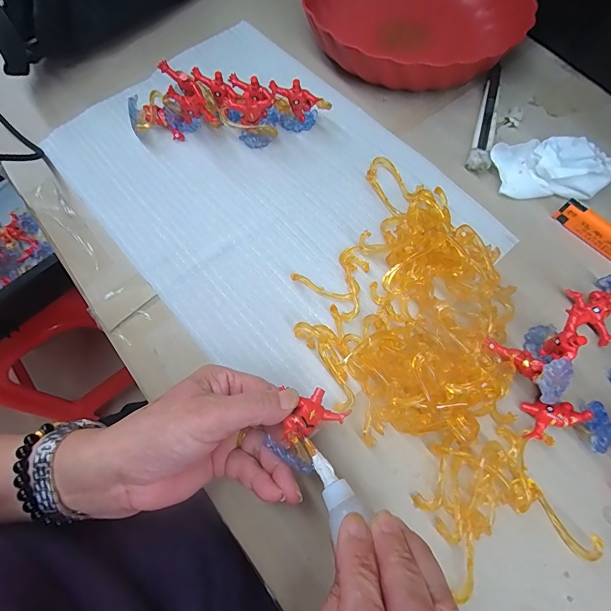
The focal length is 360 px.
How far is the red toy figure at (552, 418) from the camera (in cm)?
26.8
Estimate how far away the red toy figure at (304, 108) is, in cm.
35.9
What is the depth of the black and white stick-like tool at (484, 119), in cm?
37.1
